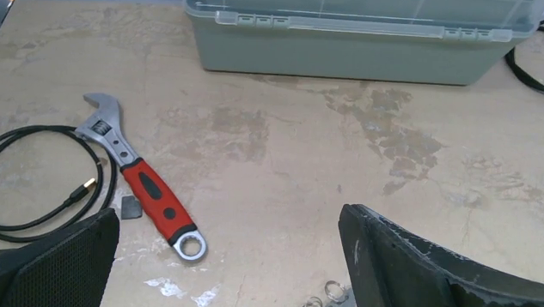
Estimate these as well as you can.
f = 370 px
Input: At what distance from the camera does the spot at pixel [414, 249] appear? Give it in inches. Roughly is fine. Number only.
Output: 4
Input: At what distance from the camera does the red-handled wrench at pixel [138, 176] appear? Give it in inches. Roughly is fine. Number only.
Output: 16
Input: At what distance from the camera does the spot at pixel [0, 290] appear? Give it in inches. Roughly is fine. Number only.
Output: 3
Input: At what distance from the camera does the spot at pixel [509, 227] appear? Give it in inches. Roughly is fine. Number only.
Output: 17
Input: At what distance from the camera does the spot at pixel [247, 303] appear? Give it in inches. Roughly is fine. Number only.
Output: 14
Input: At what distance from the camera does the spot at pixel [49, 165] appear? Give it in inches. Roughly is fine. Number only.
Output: 16
